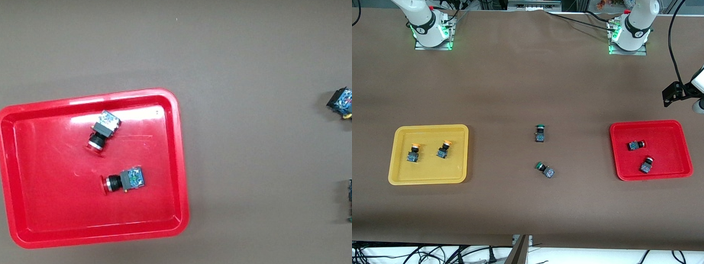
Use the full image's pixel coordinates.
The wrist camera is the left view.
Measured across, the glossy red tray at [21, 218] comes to thirty-three centimetres.
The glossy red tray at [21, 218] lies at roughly fifty-six centimetres from the camera.
